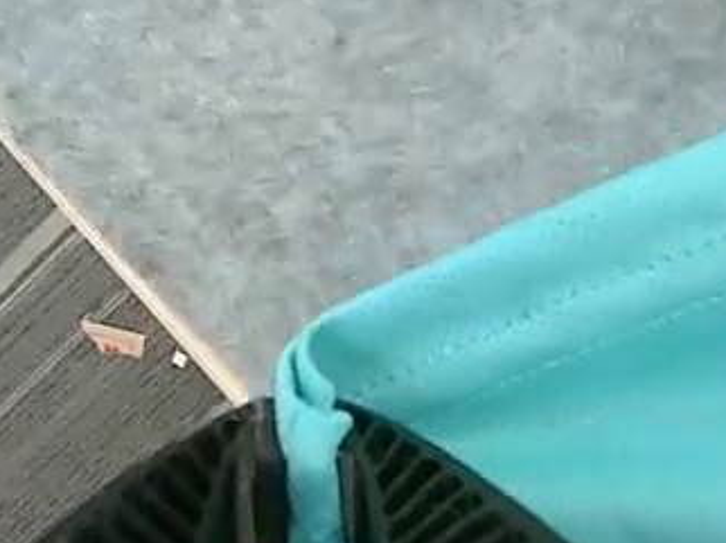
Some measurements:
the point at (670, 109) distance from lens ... 160 mm
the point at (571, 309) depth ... 138 mm
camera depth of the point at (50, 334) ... 974 mm
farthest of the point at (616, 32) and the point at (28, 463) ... the point at (28, 463)
